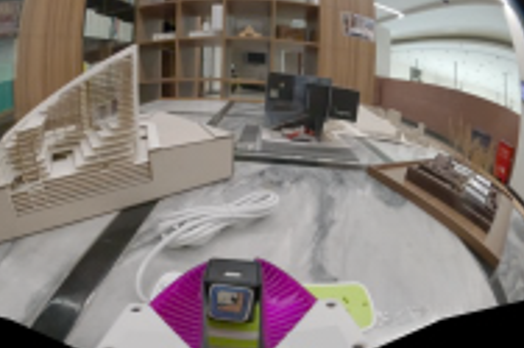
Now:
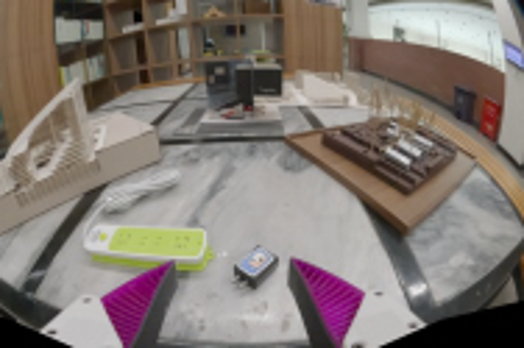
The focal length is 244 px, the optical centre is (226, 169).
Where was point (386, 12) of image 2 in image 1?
[406, 51]
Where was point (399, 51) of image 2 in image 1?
[419, 92]
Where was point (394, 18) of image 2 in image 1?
[413, 57]
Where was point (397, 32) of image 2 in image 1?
[414, 72]
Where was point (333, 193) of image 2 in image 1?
[439, 232]
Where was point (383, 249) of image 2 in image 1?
[487, 283]
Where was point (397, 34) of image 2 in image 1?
[414, 75]
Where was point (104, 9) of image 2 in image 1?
[136, 12]
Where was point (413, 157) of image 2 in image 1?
[485, 196]
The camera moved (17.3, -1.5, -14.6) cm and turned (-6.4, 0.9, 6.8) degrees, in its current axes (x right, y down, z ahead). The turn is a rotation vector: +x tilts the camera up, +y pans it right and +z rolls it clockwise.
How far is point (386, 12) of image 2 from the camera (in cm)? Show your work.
In image 1: (406, 51)
Lens distortion: too large to triangulate
Depth ≈ 486.0 cm
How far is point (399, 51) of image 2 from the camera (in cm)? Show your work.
In image 1: (419, 92)
Lens distortion: too large to triangulate
Depth ≈ 441.8 cm
